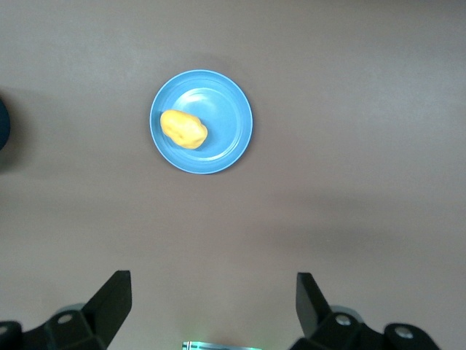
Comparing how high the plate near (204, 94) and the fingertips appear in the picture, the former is higher.
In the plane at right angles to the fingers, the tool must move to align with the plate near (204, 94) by 4.4 centimetres left and 17.3 centimetres up.
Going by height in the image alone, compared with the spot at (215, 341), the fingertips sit higher.
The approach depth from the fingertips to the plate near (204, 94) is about 40.7 centimetres.
